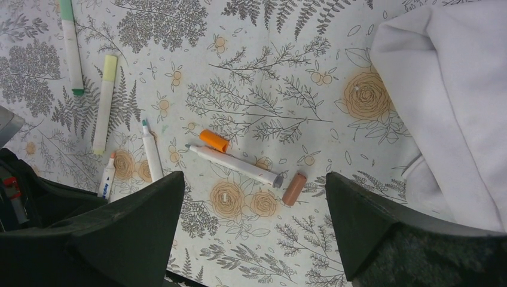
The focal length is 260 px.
To line up with the crumpled white sheet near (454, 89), the gripper must shift right.
The distance separating the orange cap near (214, 140) from the fingertips is 13cm.
Aligning the TCP with the green-ended pen near (72, 48) requires a shift to the left.
From the hand's current position, the brown cap near (294, 188) is to the right.
The separation between the fingertips and the yellowish-ended pen near (104, 104) measures 26cm.
The straight-line distance between the gripper tips and the green-tipped pen near (150, 156) is 19cm.
The green-ended pen near (72, 48) lies ahead of the gripper tips, along the gripper axis, by 22cm.
Measured at the fingertips, my distance to the grey-tipped pen near (236, 165) is 11cm.
